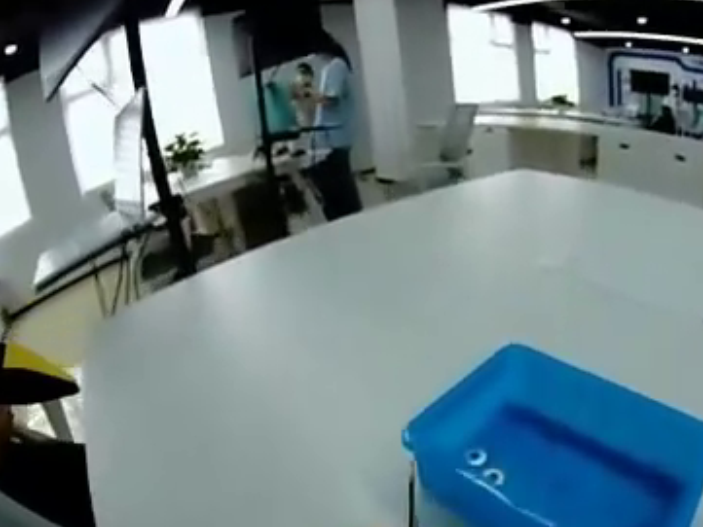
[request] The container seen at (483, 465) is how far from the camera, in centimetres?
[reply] 24.0cm.
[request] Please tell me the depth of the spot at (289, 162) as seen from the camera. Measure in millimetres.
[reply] 2004mm.
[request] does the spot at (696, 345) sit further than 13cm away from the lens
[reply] Yep.
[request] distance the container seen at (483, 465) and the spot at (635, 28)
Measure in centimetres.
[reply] 622.5cm.
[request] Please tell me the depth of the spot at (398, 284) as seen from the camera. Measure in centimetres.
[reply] 52.1cm.
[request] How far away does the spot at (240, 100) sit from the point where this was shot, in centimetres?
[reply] 416.0cm.
